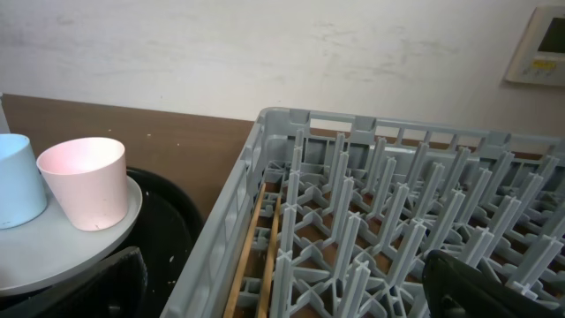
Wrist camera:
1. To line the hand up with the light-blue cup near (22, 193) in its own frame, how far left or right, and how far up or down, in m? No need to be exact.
0.28 m left, 0.09 m down
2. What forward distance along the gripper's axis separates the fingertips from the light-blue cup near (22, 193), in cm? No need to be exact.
Approx. 19 cm
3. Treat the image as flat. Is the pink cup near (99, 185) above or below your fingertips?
Above
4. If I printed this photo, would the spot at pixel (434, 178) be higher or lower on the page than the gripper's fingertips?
Higher
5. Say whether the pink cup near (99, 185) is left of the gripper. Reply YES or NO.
YES
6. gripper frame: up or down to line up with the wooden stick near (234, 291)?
Down
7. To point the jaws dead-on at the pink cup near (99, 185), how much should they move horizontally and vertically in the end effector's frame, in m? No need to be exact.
0.18 m left, 0.07 m down
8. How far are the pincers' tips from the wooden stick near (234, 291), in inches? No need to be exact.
Approx. 7 in
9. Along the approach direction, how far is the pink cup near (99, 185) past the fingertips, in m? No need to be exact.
Approx. 0.17 m
